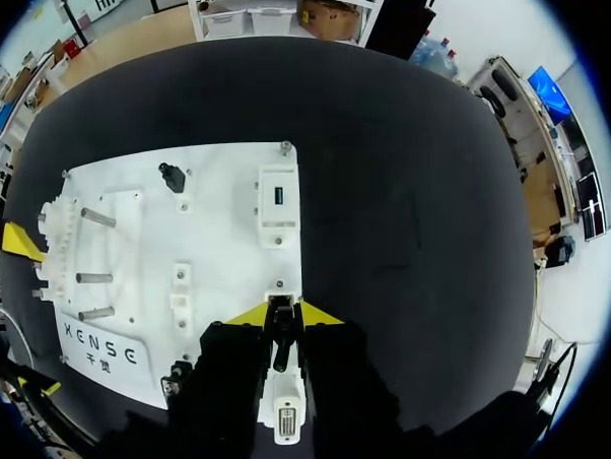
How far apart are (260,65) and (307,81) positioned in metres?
0.065

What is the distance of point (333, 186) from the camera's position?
7.22 inches

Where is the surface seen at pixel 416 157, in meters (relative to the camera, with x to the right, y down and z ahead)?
(0.120, -0.076, 0.200)

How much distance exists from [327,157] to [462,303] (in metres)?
0.215

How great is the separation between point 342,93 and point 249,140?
0.121m

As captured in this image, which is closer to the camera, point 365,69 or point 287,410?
point 287,410

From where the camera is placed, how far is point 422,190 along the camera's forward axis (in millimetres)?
194

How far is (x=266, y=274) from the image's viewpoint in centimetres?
15.2

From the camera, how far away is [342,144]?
0.192 metres

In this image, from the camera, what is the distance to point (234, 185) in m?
0.162

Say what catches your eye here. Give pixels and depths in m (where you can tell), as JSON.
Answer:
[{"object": "plug", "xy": [284, 329]}, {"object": "socket", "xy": [277, 292], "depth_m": 0.150}]

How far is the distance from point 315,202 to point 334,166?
40 mm

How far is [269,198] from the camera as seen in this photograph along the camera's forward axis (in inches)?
5.61

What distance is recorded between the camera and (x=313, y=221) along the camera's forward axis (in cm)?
17.4

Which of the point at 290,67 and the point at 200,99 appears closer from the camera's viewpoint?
the point at 200,99

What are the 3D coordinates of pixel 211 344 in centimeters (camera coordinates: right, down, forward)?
(-3.4, 4.3, 6.6)

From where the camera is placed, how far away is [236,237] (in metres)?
0.155
